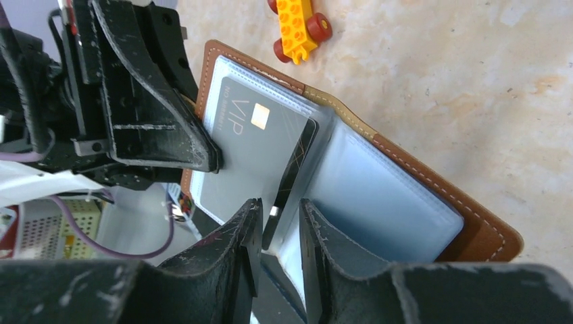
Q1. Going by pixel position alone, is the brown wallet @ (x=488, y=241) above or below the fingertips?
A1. Below.

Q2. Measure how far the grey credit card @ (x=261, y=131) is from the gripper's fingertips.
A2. Around 38 millimeters.

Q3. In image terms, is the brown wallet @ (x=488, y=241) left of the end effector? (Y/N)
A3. N.

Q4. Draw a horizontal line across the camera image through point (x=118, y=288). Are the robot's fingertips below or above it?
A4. Above.

